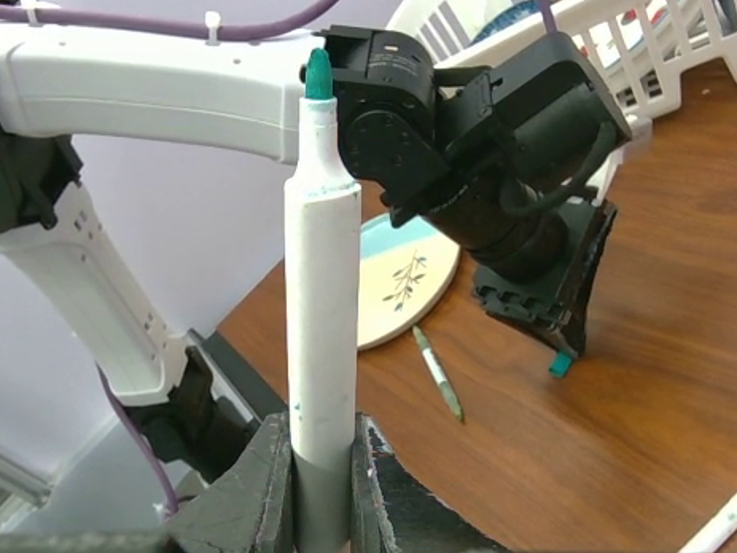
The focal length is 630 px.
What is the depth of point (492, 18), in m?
0.78
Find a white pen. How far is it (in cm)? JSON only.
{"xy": [322, 192], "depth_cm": 9.8}
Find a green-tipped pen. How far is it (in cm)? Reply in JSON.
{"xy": [441, 381], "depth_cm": 55.2}
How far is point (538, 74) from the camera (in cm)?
31.0
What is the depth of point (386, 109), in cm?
31.4
